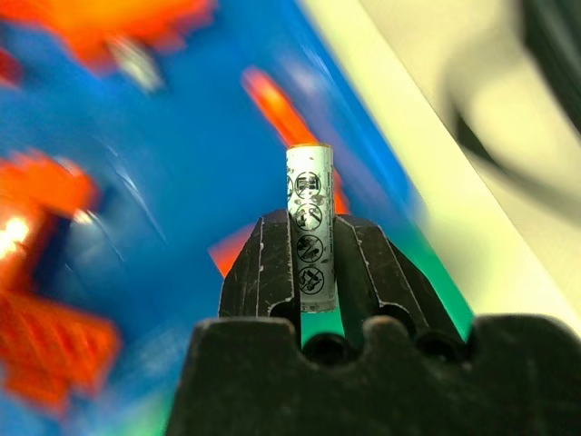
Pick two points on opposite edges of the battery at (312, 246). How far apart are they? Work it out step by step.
Actual span ≈ 4.8 cm
Edge pixels: (309, 144), (314, 312)
Apparent span = √((314 - 309)² + (312 - 144)²) = 168 px
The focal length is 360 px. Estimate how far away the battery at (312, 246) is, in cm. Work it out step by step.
Depth = focal length × actual span / apparent span = 360 × 4.8 / 168 = 10.3 cm
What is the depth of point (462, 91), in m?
0.24
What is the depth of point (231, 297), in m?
0.07
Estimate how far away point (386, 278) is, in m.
0.07
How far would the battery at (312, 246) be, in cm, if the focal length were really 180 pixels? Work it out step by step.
Depth = focal length × actual span / apparent span = 180 × 4.8 / 168 = 5.1 cm
